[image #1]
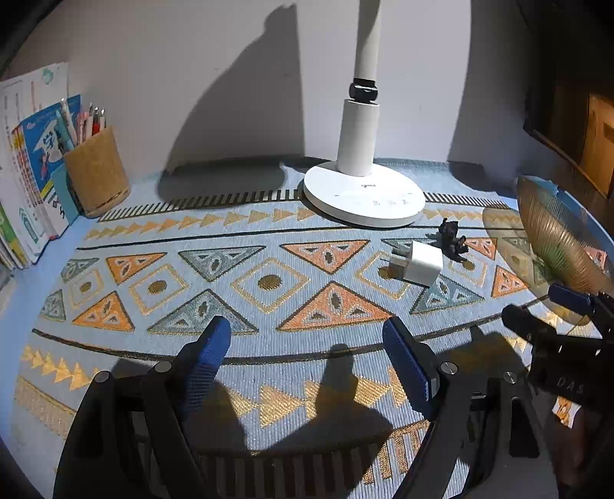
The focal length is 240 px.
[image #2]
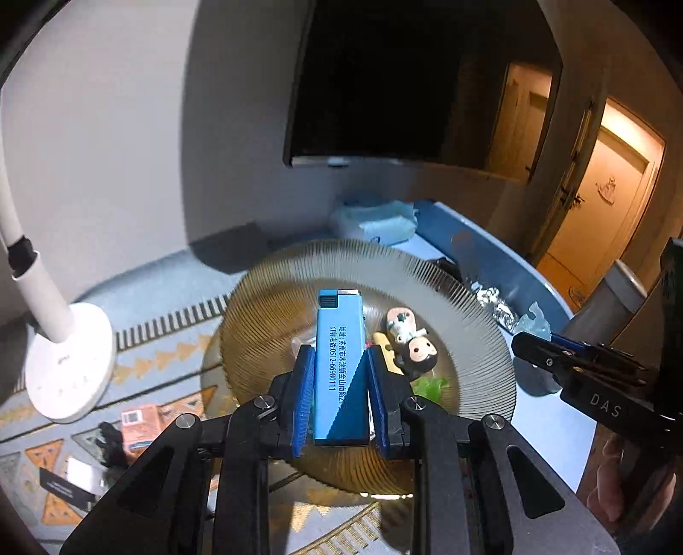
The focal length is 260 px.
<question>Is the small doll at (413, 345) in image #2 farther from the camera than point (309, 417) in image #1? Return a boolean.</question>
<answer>True</answer>
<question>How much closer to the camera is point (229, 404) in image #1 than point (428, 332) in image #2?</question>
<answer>199 mm.</answer>
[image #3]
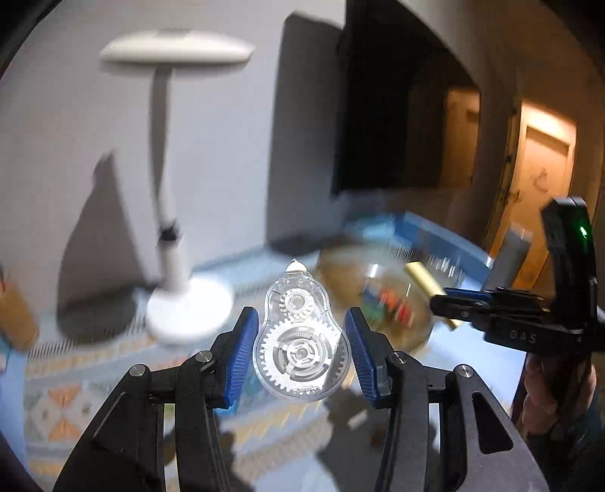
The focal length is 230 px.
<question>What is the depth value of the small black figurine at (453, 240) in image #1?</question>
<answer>202 mm.</answer>
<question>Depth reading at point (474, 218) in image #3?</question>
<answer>1551 mm.</answer>
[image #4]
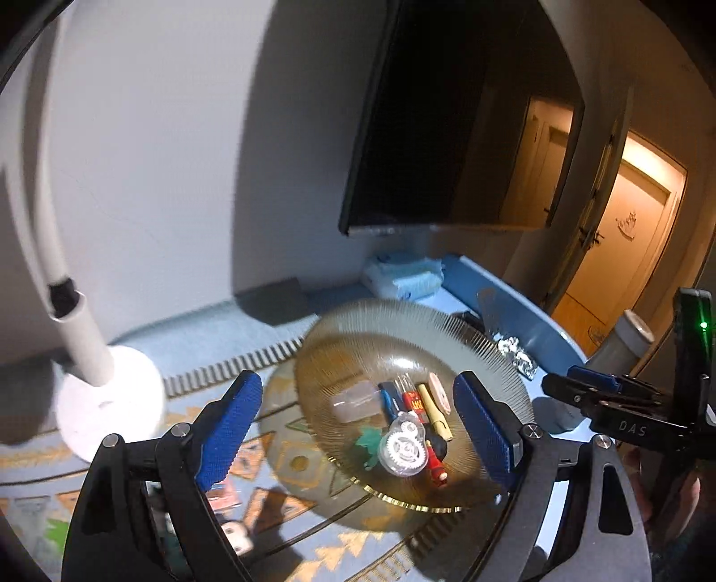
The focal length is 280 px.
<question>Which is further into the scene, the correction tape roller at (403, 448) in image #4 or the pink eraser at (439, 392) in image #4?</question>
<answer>The pink eraser.</answer>
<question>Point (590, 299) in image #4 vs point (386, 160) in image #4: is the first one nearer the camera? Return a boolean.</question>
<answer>False</answer>
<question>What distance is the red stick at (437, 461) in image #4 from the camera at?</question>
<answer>218 mm.</answer>
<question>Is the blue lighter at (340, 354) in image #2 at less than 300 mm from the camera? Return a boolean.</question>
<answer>True</answer>
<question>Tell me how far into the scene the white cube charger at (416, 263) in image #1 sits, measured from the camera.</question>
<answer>170 mm.</answer>
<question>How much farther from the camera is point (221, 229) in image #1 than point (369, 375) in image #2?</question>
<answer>122 mm.</answer>
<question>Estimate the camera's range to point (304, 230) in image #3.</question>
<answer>569 mm.</answer>
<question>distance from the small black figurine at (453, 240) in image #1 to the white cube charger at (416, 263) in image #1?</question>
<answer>73 mm.</answer>
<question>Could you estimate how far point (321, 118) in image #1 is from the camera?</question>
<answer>310 mm.</answer>
